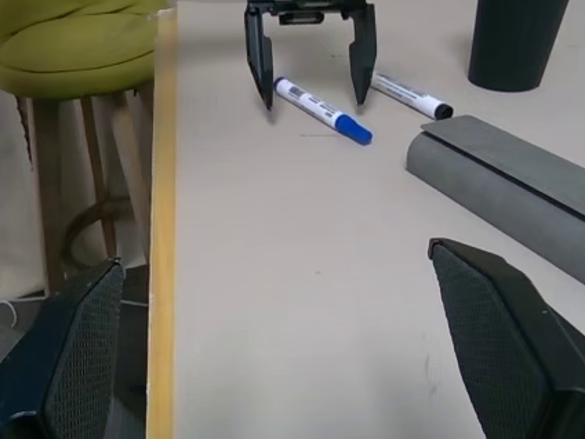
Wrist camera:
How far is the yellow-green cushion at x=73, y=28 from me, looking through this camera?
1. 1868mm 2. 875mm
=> 2.
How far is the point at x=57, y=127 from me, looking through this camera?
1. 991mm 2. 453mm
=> 1.
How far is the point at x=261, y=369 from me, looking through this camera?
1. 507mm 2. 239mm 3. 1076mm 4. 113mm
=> 2.
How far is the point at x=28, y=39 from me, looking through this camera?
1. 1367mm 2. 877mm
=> 2.
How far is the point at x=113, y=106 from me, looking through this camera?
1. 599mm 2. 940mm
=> 2.
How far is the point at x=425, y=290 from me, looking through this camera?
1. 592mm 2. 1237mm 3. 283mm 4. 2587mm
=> 3.
